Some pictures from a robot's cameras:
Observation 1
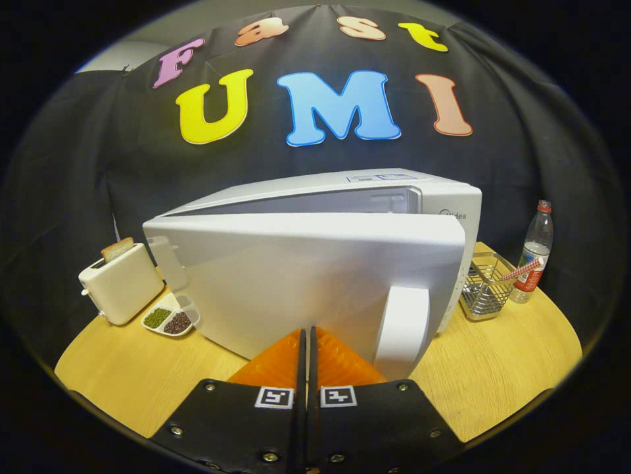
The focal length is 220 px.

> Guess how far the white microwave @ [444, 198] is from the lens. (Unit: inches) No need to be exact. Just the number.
6
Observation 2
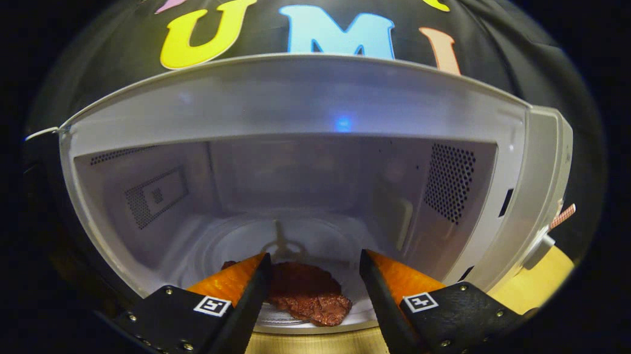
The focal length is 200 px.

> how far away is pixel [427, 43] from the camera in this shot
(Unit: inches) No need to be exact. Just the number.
16
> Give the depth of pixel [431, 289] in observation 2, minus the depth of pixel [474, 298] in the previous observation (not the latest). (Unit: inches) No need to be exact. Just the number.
-8
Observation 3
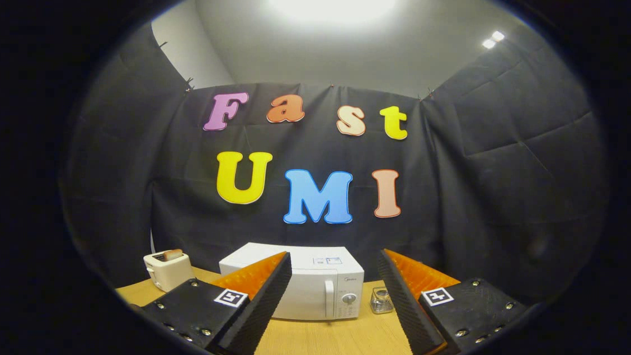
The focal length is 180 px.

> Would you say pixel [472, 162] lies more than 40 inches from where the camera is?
No.
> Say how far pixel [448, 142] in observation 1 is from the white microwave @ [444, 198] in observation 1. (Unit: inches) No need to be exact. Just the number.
23
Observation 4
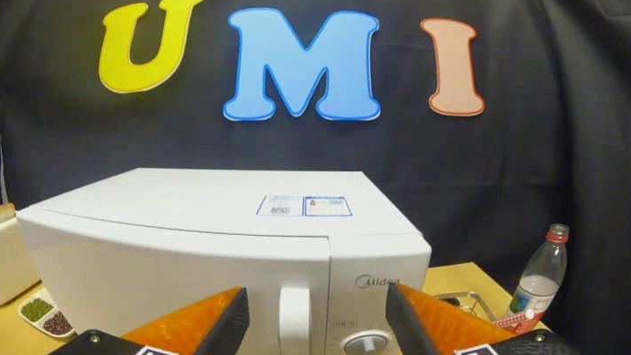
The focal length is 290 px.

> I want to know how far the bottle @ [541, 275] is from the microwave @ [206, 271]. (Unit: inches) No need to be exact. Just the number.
14
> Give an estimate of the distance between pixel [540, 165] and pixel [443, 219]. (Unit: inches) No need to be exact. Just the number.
13
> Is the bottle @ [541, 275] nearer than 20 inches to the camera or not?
Yes.
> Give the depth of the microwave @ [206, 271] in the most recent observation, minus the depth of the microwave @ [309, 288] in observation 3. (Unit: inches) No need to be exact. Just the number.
-9
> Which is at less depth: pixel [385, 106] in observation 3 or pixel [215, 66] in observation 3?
pixel [385, 106] in observation 3
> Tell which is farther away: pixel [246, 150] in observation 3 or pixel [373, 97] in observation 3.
pixel [373, 97] in observation 3
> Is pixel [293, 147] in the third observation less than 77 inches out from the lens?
Yes.
